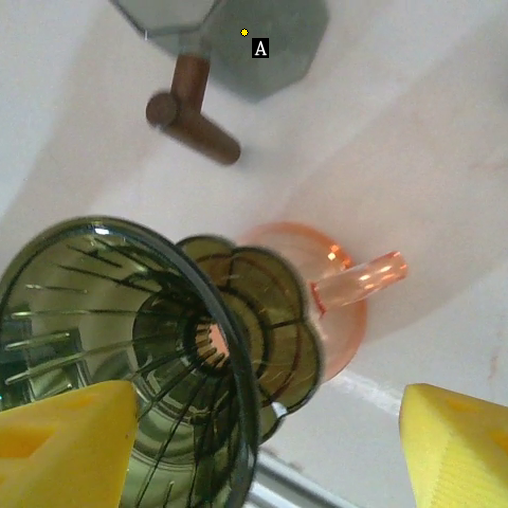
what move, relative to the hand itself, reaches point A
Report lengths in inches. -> 0.5 in left, 3.1 in up and 6.2 in forward, gripper frame.
